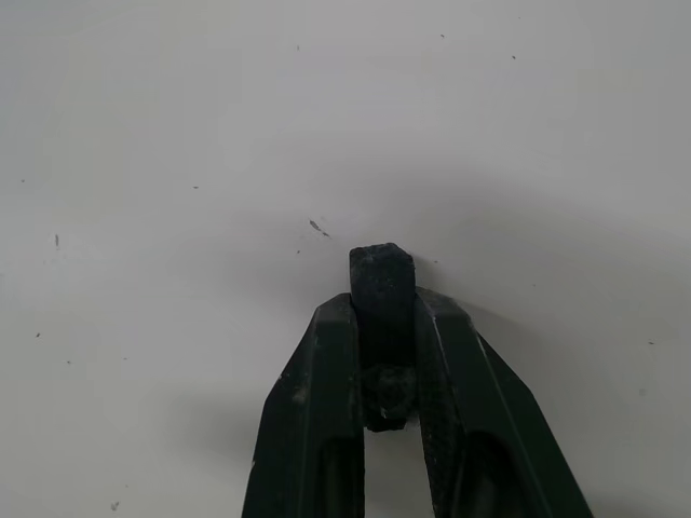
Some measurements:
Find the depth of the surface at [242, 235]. 11.4cm
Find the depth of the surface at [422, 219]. 11.2cm
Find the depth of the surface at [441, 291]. 10.9cm
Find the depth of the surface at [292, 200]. 11.5cm
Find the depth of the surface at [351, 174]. 11.6cm
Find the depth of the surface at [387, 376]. 8.7cm
